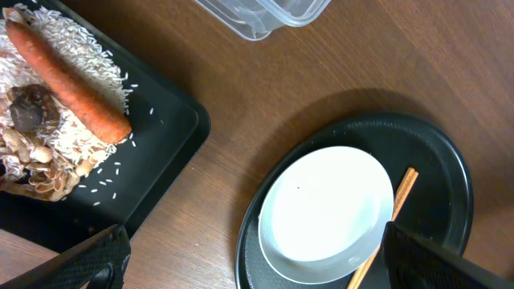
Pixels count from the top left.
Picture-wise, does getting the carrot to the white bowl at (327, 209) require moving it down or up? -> down
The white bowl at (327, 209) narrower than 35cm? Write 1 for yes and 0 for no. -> 1
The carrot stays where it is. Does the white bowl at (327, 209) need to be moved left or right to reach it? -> left
